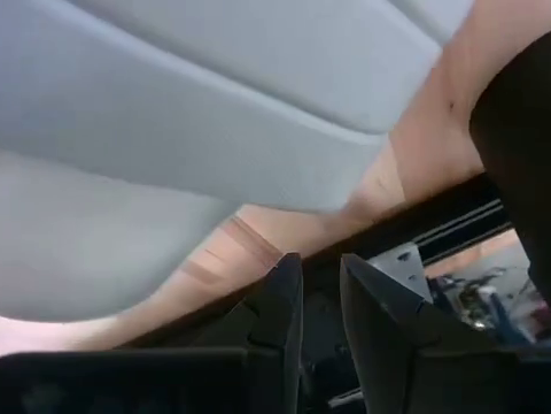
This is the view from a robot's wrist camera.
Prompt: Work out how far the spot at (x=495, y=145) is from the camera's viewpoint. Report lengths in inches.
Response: 6.8

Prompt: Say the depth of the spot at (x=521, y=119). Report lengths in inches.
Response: 6.2

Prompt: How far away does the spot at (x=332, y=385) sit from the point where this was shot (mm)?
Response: 234

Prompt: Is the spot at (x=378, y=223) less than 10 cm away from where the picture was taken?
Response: no

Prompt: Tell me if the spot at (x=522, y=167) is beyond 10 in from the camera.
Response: no

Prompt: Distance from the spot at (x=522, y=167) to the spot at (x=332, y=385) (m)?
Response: 0.168

